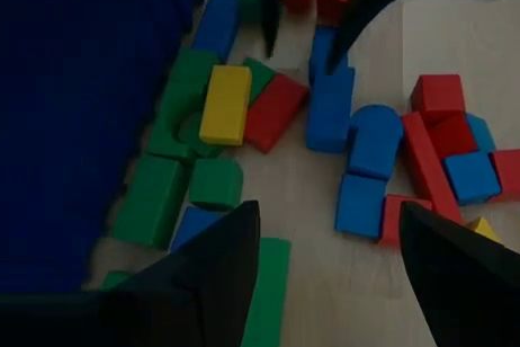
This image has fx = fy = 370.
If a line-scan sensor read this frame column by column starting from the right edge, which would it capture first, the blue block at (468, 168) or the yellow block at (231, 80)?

The blue block.

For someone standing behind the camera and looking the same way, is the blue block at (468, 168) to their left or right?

Right.

